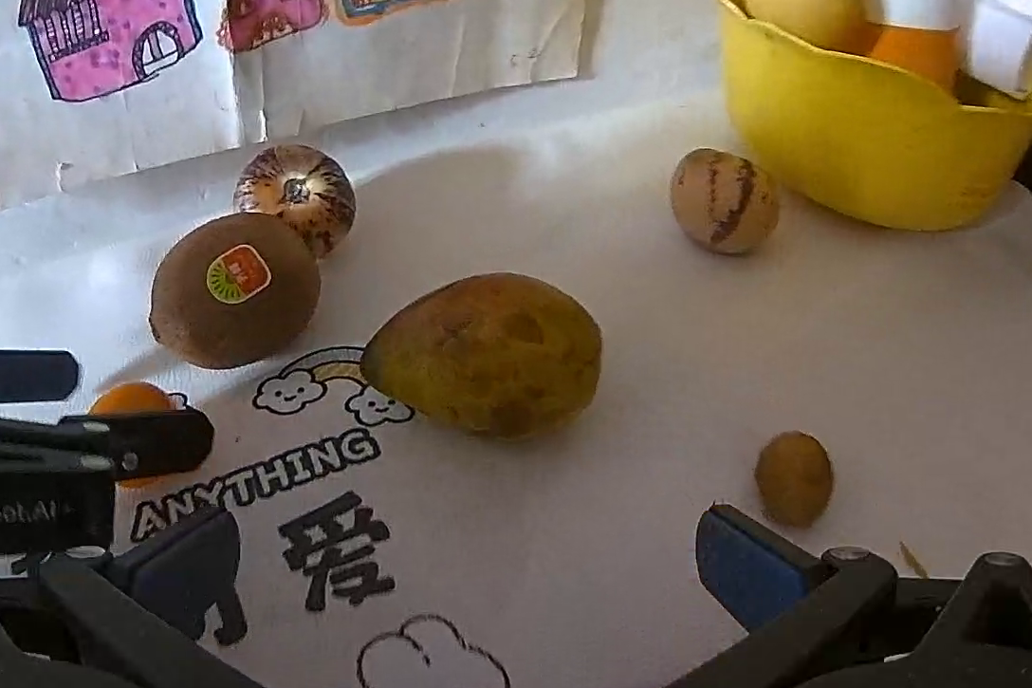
Would the small brown fruit at (234, 292) make it through a 49 mm-wide passage?
(1) No
(2) Yes
1
Which of the yellow fruit at (493, 352) and the yellow bowl is at the greater distance from the camera?
(1) the yellow bowl
(2) the yellow fruit
1
Distance of the small brown fruit at (234, 292) from the lens?
(1) 230 mm
(2) 451 mm
(3) 322 mm
1
Would you mind estimating how wide the yellow fruit at (493, 352) is?
(1) 135 mm
(2) 68 mm
(3) 34 mm
2
Distance, the yellow fruit at (493, 352) to the yellow bowl at (883, 147)?
(1) 204 mm
(2) 124 mm
1
